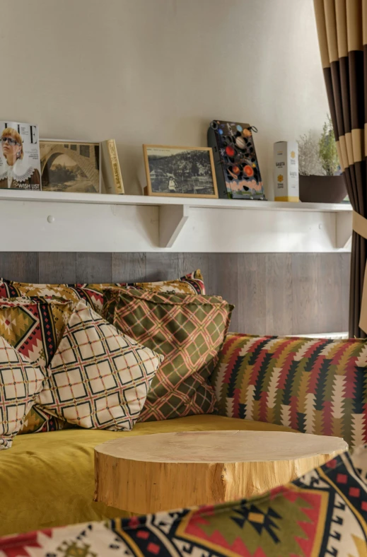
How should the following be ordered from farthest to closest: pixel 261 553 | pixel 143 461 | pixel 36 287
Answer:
1. pixel 36 287
2. pixel 143 461
3. pixel 261 553

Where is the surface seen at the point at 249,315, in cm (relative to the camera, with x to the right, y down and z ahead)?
(30, 17, 273)

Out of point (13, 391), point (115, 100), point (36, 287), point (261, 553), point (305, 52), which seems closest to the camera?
point (261, 553)

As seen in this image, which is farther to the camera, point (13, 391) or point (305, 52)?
point (305, 52)

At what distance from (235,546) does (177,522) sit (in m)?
0.04

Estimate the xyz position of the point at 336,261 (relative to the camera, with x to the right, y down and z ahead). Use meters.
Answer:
(0.76, -0.08, 3.00)

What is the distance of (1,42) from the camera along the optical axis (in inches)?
87.7

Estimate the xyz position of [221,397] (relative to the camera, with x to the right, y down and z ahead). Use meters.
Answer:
(0.13, 0.40, 2.05)

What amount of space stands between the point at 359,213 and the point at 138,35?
1.18 m

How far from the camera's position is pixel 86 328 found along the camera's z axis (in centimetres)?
184

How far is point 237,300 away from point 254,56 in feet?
3.68

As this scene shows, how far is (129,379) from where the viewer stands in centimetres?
182

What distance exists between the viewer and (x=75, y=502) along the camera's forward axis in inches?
50.9

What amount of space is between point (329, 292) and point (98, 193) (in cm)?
131

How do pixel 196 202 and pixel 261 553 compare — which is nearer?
pixel 261 553

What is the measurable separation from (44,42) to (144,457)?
175 cm

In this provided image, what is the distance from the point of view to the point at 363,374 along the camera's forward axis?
1716mm

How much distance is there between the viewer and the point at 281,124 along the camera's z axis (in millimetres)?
2842

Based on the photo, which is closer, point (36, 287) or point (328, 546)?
point (328, 546)

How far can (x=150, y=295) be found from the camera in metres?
2.06

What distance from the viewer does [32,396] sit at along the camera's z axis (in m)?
1.69

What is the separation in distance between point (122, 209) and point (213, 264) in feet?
1.57

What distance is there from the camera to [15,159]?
2.12 meters
